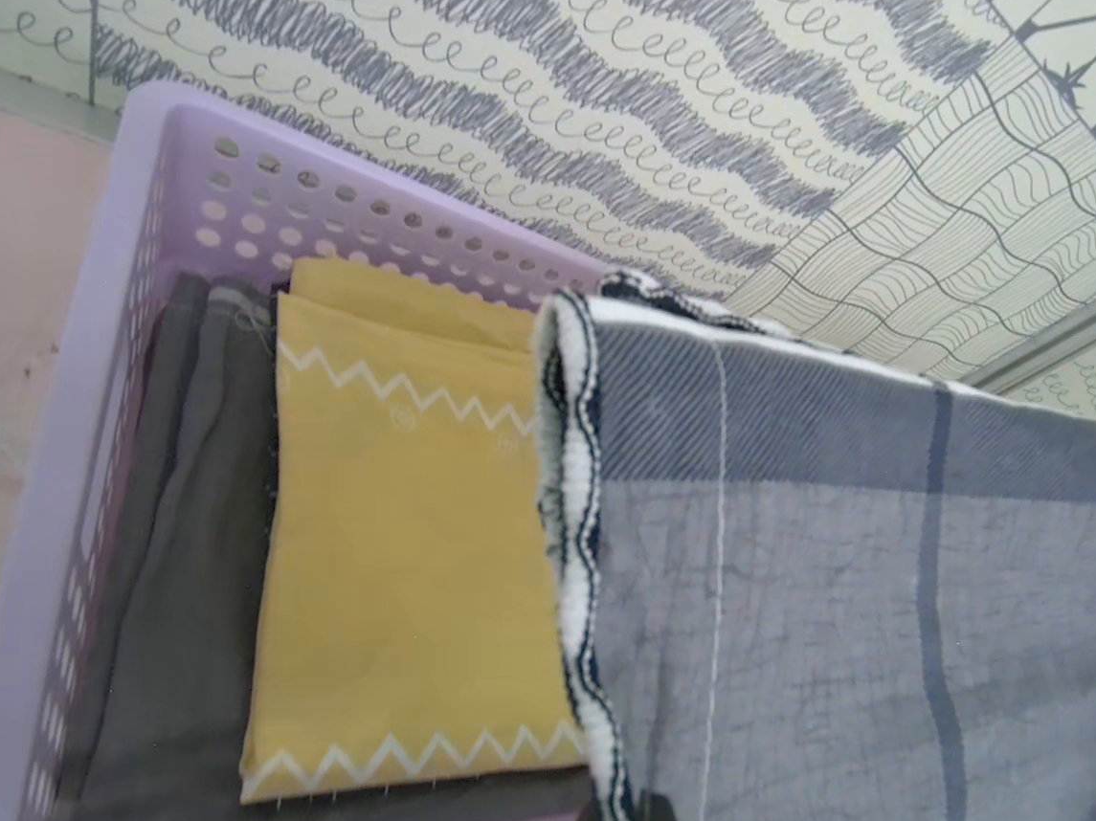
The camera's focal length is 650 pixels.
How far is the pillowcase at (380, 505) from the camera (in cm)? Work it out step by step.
Real size ≈ 19.5 cm
Endpoints: (353, 263), (412, 781)
Size in the image = √((412 − 353)² + (781 − 263)²) = 521 px
Depth = focal length × real size ÷ size in the image = 650 × 19.5 ÷ 521 = 24.3 cm
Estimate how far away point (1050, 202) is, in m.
0.492
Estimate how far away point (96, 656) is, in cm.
19.3
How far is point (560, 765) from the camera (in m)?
0.252
